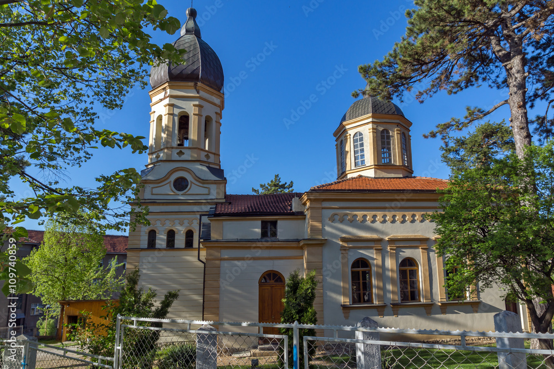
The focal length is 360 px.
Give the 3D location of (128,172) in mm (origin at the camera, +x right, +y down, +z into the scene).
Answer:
(-2233, -175, 5383)

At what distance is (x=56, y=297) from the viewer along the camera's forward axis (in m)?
22.9

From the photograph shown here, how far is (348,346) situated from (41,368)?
10.2 m

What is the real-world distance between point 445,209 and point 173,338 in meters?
11.5

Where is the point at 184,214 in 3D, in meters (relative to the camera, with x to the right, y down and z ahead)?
(-4.26, 1.40, 16.47)

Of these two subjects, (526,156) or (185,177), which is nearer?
(526,156)

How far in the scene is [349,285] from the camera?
13.6 meters

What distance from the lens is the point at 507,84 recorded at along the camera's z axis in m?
13.6

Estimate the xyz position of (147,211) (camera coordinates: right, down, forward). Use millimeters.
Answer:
(-3292, 688, 9086)

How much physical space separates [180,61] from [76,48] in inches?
62.1

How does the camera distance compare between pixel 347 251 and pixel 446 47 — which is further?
pixel 347 251

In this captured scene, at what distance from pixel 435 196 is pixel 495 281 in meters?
5.18

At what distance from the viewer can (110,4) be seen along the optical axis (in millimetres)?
4367

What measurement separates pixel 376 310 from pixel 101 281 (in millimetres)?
20744

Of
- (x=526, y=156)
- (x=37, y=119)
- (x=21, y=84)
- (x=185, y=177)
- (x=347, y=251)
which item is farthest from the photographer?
(x=185, y=177)

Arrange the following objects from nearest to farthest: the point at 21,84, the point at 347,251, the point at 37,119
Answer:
the point at 37,119, the point at 21,84, the point at 347,251

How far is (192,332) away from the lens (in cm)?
451

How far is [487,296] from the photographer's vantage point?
1434 centimetres

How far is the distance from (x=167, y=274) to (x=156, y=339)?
726 centimetres

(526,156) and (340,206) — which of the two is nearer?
(526,156)

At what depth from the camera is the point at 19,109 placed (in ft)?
18.6

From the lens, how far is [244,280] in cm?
1413

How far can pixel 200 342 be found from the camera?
4.36 metres
